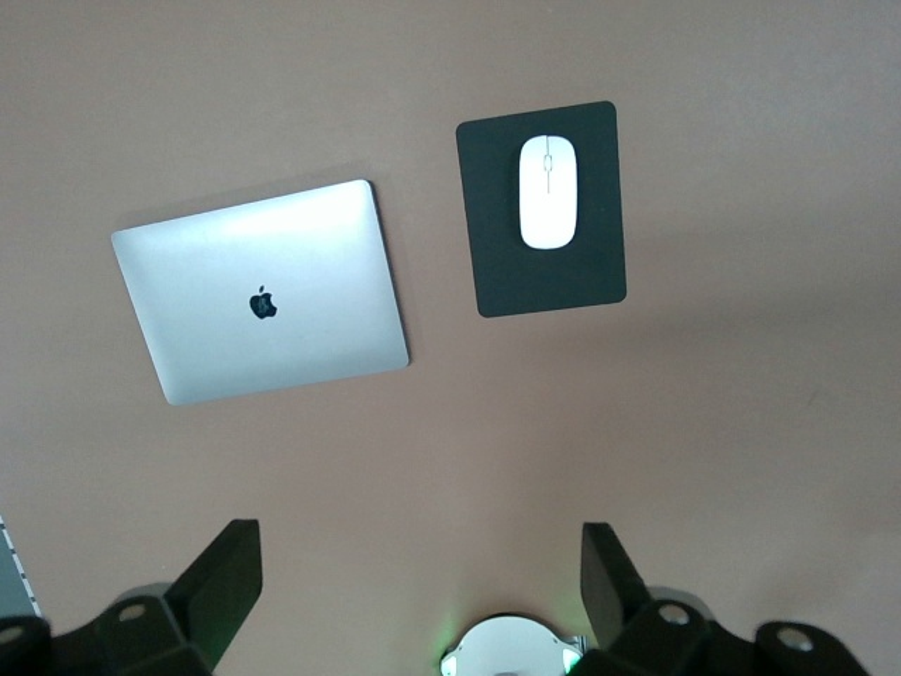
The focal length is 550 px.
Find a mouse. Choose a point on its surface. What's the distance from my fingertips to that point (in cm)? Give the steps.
Where the fingertips would meet: pixel (420, 550), depth ≈ 16.4 cm
Mouse: pixel (549, 193), depth ≈ 55.5 cm
Forward = object depth − fingertip depth = 55.5 − 16.4 = 39.1 cm
Right of the fingertips ≈ 10.7 cm
Down from the fingertips ≈ -21.5 cm
Distance = √(forward² + right² + down²) = √(39.1² + 10.7² + (-21.5)²) = 45.9 cm
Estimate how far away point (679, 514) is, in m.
0.669
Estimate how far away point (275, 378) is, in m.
0.645
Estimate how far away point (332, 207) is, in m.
0.586
